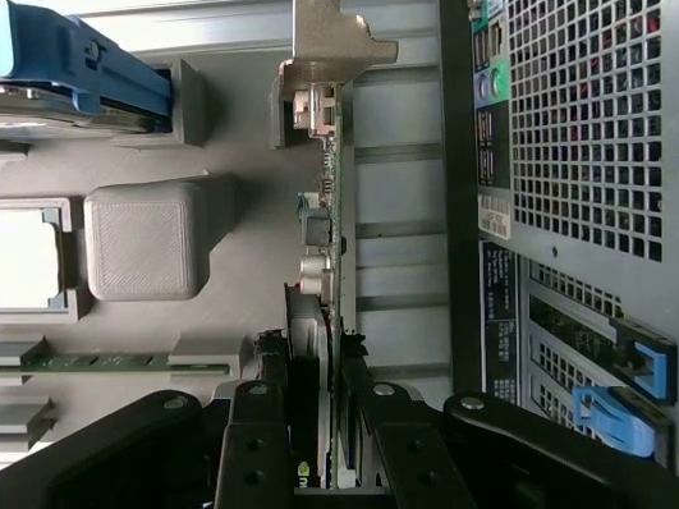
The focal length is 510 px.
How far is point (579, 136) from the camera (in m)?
0.154
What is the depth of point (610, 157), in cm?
14.2
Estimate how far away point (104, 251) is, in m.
0.125
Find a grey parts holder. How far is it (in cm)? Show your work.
Position in the image: (151, 233)
Edges: (158, 181), (163, 300)
Apparent span = sqrt((163 - 158)^2 + (300 - 181)^2) = 119 px
Physical span ≈ 3.0 cm
Depth = focal length * physical span / apparent span = 510 * 3.0 / 119 = 12.9 cm
